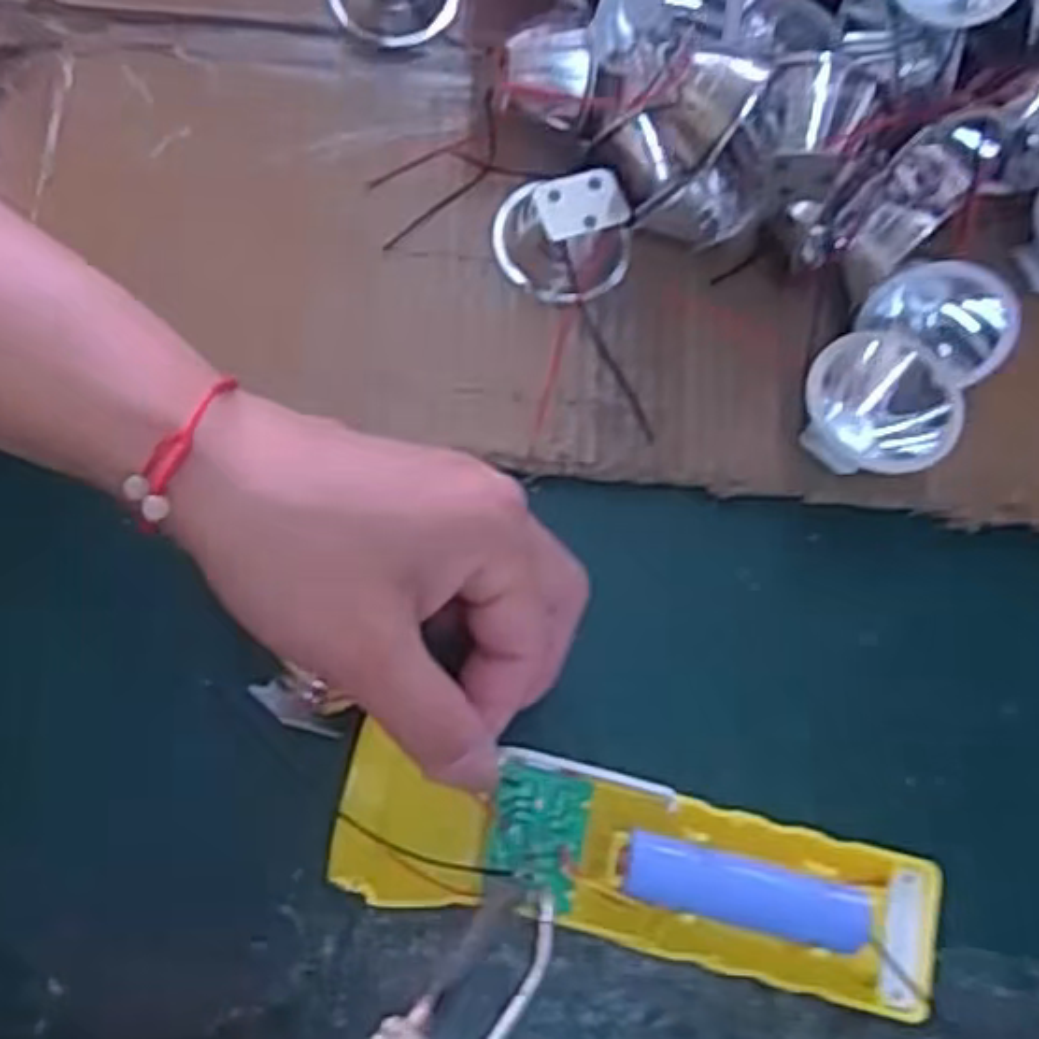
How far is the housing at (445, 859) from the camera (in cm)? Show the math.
Edges: (336, 805), (936, 936)
True size ≈ 16.4 cm
Apparent size = sqrt((936 - 336)^2 + (936 - 805)^2) = 614 px
Focal length ≈ 1160 px
Distance = focal length * true size / apparent size = 1160 * 16.4 / 614 = 31.0 cm
